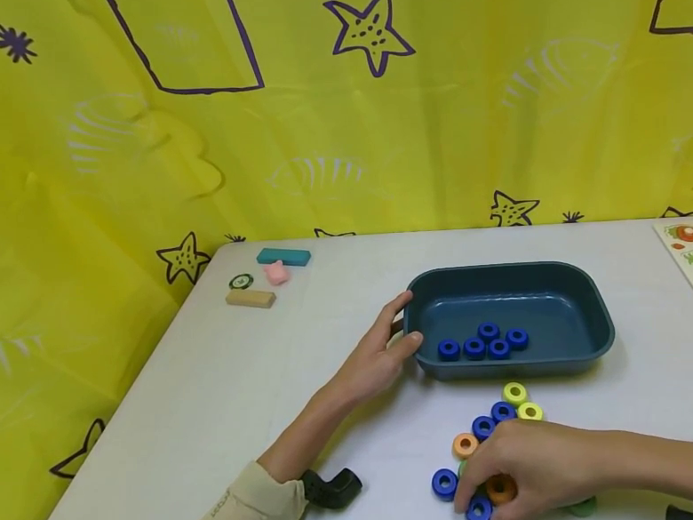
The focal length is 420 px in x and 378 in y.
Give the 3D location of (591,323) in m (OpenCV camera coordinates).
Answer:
(0.315, 0.093, 0.506)

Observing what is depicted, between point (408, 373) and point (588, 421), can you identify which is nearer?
point (588, 421)

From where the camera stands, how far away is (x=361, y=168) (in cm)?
64.7

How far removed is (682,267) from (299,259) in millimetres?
592

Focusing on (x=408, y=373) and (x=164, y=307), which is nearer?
(x=408, y=373)

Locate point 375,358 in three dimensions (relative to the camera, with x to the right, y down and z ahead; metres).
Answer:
(0.033, 0.119, 0.468)

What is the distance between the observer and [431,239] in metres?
0.73

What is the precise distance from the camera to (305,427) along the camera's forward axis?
43.1 cm

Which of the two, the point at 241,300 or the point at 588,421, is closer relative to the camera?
the point at 588,421

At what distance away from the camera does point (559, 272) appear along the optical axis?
56.8cm

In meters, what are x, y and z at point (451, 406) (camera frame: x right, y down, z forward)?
(0.125, 0.193, 0.497)

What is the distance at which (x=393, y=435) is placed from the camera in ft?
1.60

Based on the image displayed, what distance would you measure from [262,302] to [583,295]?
47.3 centimetres

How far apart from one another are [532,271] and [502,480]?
1.000 ft

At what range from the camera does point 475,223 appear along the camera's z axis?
706mm

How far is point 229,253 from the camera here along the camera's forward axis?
80.6cm

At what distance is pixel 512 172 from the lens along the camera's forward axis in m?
0.61

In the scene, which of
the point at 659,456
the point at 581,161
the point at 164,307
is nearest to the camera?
the point at 659,456

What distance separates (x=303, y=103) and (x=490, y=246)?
38.0cm

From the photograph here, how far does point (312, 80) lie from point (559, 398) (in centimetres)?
53.0

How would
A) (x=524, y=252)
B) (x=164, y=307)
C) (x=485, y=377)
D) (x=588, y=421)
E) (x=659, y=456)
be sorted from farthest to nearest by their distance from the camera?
(x=164, y=307), (x=524, y=252), (x=485, y=377), (x=588, y=421), (x=659, y=456)

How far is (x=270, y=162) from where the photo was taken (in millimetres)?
660

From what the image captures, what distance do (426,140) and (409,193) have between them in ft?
0.37
